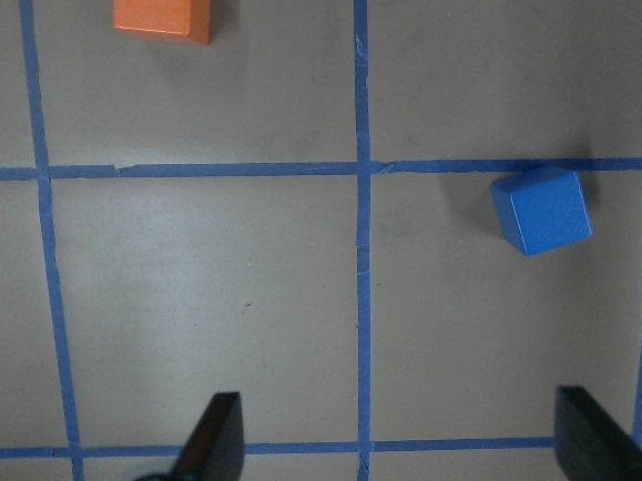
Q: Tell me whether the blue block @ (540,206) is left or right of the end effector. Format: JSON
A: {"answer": "right"}
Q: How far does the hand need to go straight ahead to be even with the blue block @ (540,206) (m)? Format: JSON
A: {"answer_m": 0.198}
